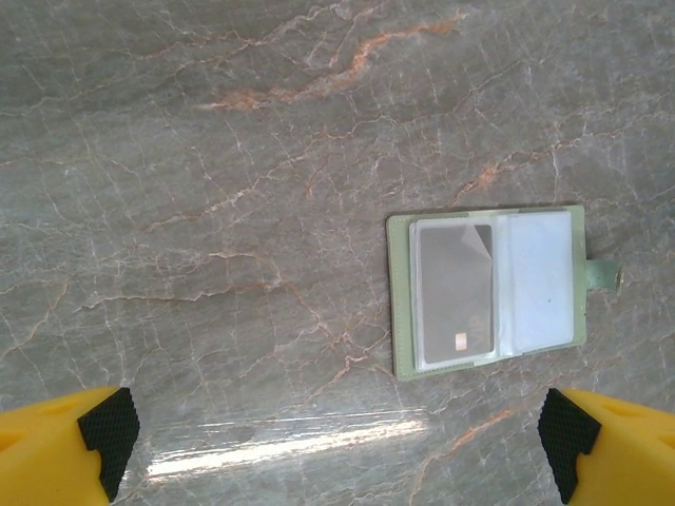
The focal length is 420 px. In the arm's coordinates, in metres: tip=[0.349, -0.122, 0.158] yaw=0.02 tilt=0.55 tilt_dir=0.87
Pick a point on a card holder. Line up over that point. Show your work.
Card holder: at (543, 286)
Where the gripper would land: (242, 306)
Error right in the picture ≈ 0.205 m
Error up in the picture ≈ 0.000 m
Picture right, in the arm's axes = (cos(yaw), sin(yaw)) = (cos(0.02), sin(0.02)) = (1.000, 0.020)
Picture up, in the arm's axes = (-sin(yaw), cos(yaw)) = (-0.020, 1.000)
Move = error right * picture right + error up * picture up = 0.205 * (1.000, 0.020) + 0.000 * (-0.020, 1.000) = (0.205, 0.004) m
New position = tip + move = (0.349, -0.122) + (0.205, 0.004) = (0.554, -0.118) m
Distance to move = sqrt(0.205^2 + 0.004^2) = 0.205 m
Already lined up (within 0.02 m)? 0.205 >= 0.02, so no
